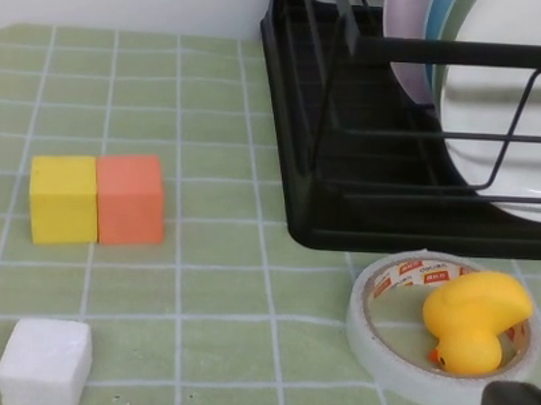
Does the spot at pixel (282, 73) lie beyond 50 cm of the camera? Yes.
